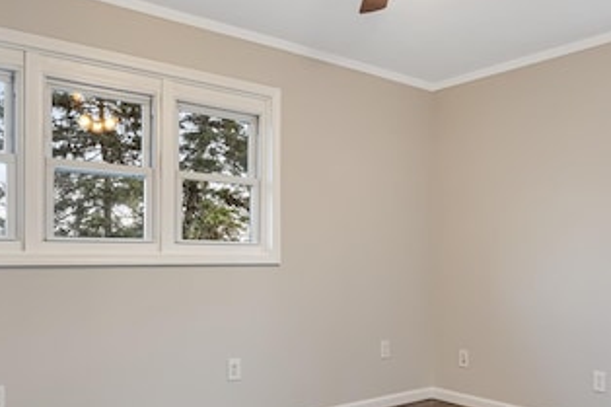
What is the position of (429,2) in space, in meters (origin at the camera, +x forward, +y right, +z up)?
(3.43, 0.71, 1.12)

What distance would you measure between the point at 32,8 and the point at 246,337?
216 centimetres

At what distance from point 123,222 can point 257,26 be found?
4.82ft

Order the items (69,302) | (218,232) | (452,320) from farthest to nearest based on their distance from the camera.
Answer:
(452,320) → (218,232) → (69,302)

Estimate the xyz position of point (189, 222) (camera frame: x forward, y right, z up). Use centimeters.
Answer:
(384, -70, -13)

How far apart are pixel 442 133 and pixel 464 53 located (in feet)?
2.72

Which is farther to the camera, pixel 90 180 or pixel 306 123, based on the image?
pixel 306 123

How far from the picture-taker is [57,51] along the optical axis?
3406 mm

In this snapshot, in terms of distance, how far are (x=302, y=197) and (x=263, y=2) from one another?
128 centimetres

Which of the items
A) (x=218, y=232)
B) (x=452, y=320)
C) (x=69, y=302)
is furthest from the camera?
(x=452, y=320)

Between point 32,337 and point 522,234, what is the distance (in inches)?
124

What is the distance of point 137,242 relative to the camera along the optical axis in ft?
11.8

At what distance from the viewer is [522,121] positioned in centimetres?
426

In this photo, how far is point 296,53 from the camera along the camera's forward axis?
426cm

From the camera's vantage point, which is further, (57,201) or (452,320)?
(452,320)

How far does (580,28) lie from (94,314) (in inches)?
132

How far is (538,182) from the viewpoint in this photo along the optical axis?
13.5 ft

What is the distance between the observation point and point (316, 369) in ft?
13.6

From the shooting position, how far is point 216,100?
3918 millimetres

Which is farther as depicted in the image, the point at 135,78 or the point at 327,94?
the point at 327,94

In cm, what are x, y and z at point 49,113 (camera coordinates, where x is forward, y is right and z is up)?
(341, -132, 46)

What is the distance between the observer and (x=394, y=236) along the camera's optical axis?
15.3ft

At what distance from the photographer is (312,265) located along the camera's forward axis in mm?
4216
